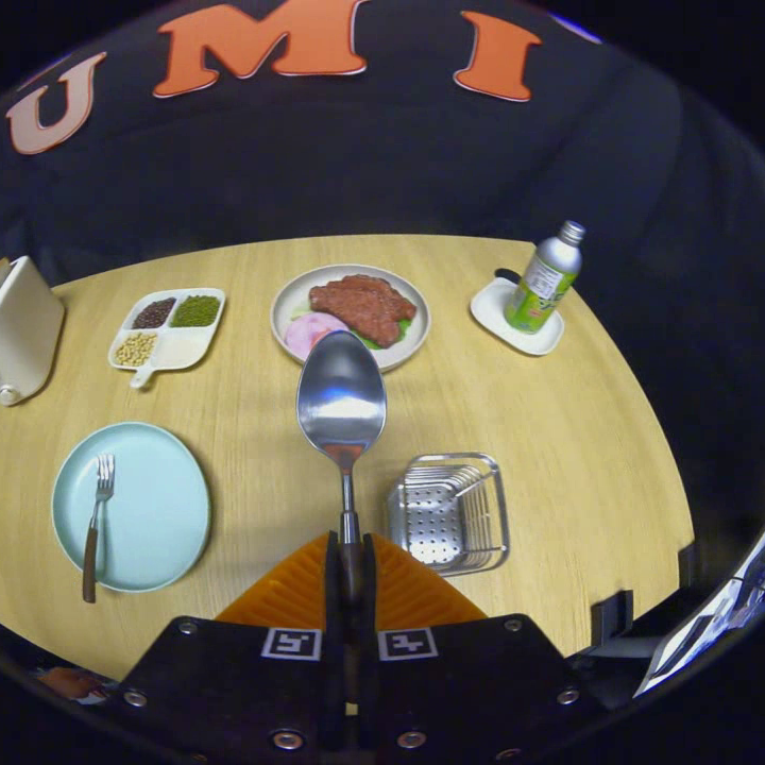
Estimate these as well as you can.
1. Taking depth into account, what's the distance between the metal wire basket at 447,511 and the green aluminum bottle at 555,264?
approx. 34.7 cm
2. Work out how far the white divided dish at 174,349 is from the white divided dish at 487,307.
approx. 44.9 cm
